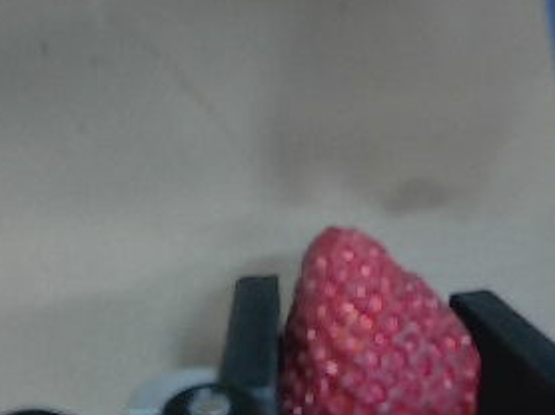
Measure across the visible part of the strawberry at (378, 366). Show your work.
Real size ~ 2.8 cm
Edges: (282, 358), (477, 375)
Size in the image = sqrt((477 - 282)**2 + (375 - 358)**2) = 196 px
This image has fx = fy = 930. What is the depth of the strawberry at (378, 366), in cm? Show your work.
Depth = focal length * real size / size in the image = 930 * 2.8 / 196 = 13.3 cm
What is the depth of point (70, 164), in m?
0.156
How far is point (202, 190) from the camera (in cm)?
15.5
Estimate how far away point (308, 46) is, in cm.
14.0
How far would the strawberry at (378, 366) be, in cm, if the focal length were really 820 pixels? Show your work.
Depth = focal length * real size / size in the image = 820 * 2.8 / 196 = 11.7 cm
